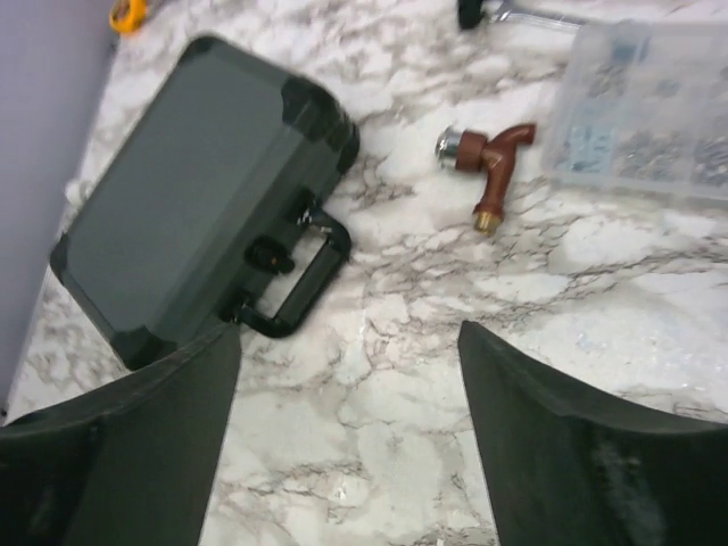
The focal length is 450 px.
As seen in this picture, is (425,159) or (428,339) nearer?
(428,339)

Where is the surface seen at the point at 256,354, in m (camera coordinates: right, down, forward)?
(-0.117, 0.083, 0.472)

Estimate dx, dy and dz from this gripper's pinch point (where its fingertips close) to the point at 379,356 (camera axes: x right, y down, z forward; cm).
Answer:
(1.8, 5.6, 26.8)

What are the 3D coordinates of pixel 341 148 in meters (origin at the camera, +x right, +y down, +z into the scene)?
(-0.025, -0.126, 0.444)

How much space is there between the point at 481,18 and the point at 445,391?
1.228ft

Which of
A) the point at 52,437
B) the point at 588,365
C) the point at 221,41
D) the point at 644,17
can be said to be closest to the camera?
the point at 52,437

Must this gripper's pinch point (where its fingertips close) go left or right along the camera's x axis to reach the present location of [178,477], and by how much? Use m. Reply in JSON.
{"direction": "left", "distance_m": 0.037}

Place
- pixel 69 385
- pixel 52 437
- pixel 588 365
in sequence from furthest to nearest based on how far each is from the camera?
pixel 69 385, pixel 588 365, pixel 52 437

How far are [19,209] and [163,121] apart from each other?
36.9 centimetres

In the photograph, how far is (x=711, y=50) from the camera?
35.2 cm

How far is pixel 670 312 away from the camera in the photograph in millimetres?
333

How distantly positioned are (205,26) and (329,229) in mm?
426

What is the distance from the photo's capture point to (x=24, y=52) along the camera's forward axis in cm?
66.0

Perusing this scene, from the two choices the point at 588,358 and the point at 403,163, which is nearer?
the point at 588,358

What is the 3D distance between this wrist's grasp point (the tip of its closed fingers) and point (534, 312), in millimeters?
266

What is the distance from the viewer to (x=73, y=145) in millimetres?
728

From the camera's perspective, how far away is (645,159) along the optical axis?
0.357 meters

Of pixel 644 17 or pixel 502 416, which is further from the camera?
pixel 644 17

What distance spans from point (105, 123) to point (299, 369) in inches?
20.85

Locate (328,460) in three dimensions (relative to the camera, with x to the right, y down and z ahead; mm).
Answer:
(-36, 171, 413)

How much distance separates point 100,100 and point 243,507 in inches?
26.01

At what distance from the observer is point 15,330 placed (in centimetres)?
66.6

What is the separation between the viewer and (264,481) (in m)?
0.433

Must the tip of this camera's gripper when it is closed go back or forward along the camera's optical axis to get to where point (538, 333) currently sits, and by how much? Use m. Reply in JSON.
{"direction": "forward", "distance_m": 0.217}

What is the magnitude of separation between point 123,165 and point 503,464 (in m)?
0.502

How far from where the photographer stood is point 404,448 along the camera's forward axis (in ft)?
1.271

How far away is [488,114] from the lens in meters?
0.431
